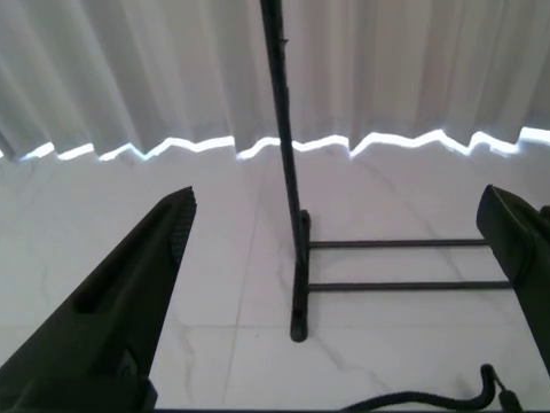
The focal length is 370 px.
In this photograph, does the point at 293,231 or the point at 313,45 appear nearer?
the point at 293,231

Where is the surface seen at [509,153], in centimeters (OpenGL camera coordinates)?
(87.5, 20.0, -132.3)

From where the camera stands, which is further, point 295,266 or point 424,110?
point 424,110

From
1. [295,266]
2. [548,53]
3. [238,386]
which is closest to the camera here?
[238,386]

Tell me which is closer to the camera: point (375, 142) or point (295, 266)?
point (295, 266)

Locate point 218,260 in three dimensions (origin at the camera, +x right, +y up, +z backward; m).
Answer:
(-0.161, -0.156, -1.083)

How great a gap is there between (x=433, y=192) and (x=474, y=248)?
263 mm

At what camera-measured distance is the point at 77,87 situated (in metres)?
1.362

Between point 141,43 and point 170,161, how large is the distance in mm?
421

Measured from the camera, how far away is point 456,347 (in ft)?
2.689

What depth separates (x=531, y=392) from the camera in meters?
0.728

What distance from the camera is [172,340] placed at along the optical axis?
3.003ft

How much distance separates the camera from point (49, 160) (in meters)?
1.544

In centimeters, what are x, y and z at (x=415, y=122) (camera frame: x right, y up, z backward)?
(52.4, 31.5, -135.5)

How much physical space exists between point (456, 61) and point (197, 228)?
1.019 meters

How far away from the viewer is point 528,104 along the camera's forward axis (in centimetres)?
122.9

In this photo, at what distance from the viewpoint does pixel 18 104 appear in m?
1.437

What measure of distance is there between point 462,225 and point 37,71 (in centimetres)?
149.7

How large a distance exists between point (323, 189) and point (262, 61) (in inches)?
18.84

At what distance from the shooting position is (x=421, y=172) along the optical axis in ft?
4.228

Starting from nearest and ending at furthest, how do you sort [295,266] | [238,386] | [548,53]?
[238,386], [295,266], [548,53]

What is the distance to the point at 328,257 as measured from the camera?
104.8cm

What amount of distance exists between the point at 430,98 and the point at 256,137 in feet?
2.182
